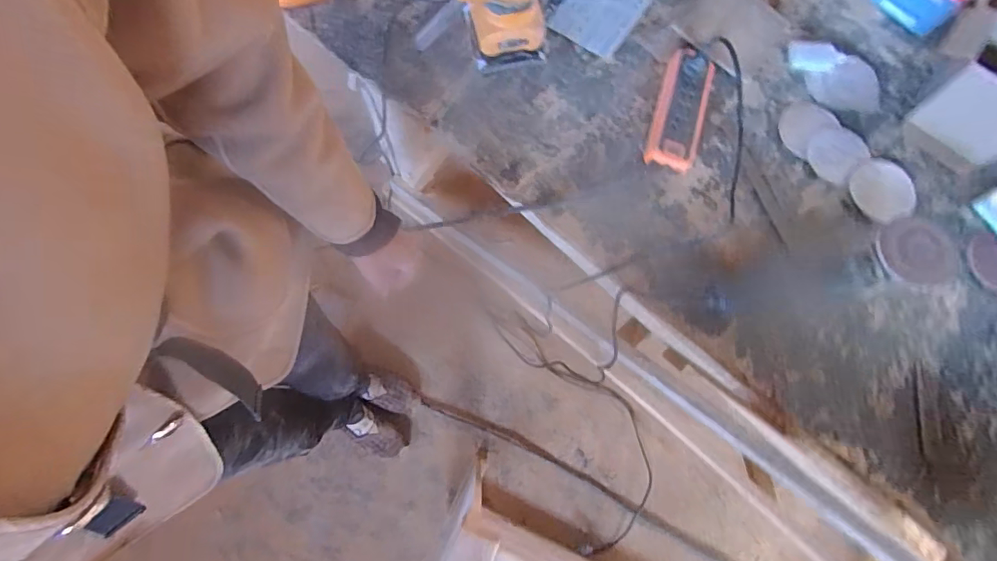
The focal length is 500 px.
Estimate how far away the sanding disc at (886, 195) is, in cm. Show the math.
Opposite edges: (847, 190), (915, 190)
Physical size ≈ 9.9 cm
Size in the image = 915 - 847 = 68 px
Distance from the camera = focal length × physical size / size in the image = 500 × 9.9 / 68 = 72.8 cm
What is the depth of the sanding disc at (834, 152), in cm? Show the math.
Opposite edges: (854, 133), (816, 174)
Physical size ≈ 8.6 cm
Size in the image = √((854 - 816)² + (174 - 133)²) = 56 px
Distance from the camera = focal length × physical size / size in the image = 500 × 8.6 / 56 = 76.8 cm
